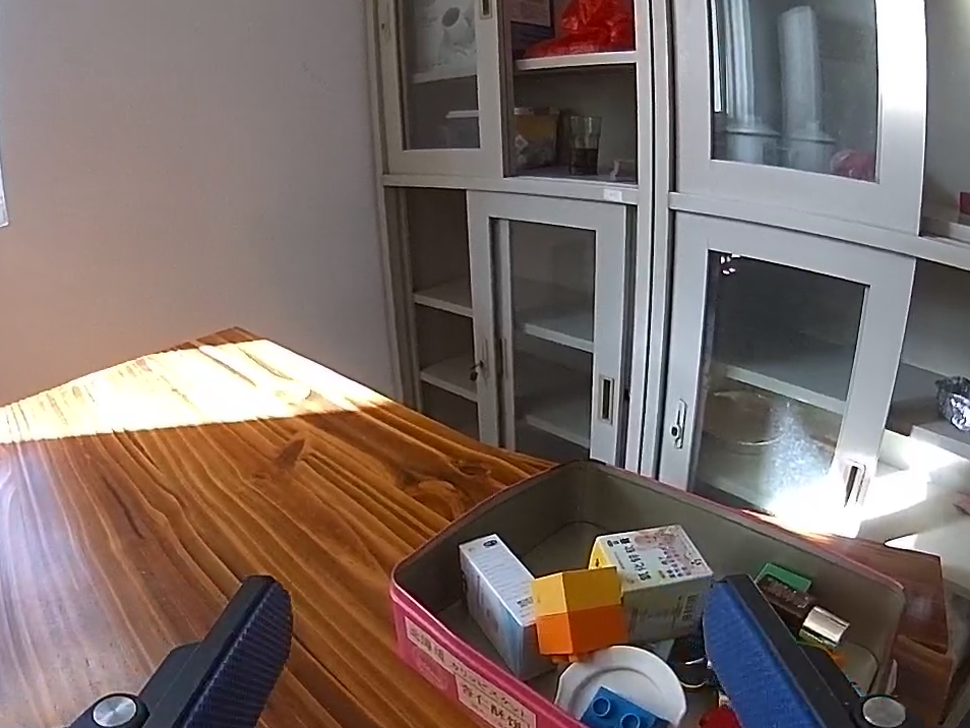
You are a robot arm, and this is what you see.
[request] Between the blue brick and the wooden table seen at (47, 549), what's closest to the camera?
[reply] The blue brick
[request] How far is the pink tin box from where the picture was taken, in metres?
[reply] 0.271 m
[request] The orange-yellow cube less wide than 0.02 m? True or false?
[reply] False
[request] What distance is the white medicine carton from the camera at, in metres?
[reply] 0.288 m
